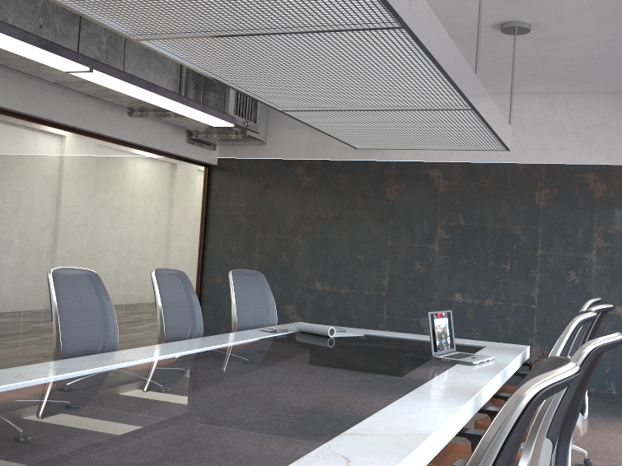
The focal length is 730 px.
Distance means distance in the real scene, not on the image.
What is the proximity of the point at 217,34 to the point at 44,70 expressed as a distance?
325 centimetres

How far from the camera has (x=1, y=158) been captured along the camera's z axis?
22.0 ft

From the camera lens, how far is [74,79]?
20.7 ft

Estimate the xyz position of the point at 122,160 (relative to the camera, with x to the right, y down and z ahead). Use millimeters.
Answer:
(-2109, -817, 8299)

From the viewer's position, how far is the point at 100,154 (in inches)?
314

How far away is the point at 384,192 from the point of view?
903 cm

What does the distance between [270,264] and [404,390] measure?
641 centimetres

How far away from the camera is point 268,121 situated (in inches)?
382

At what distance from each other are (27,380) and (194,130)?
19.4 feet

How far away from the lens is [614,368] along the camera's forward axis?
791 cm

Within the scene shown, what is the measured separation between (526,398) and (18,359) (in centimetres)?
669

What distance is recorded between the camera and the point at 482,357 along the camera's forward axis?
4348 mm

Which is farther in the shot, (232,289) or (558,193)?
(558,193)

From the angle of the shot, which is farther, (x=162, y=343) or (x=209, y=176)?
(x=209, y=176)

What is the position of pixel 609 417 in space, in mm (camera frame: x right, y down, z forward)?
(2755, 1702, 6630)

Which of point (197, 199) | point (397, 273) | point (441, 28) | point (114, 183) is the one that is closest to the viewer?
point (441, 28)

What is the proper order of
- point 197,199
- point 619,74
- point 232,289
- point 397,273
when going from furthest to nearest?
point 197,199 > point 397,273 > point 619,74 > point 232,289

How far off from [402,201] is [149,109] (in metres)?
3.25

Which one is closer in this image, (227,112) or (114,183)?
(227,112)

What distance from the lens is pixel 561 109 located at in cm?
826

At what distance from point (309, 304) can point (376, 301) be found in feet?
2.93

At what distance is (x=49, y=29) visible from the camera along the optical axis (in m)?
5.70

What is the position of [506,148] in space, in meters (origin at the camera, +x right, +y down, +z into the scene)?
(1.60, -0.69, 5.92)
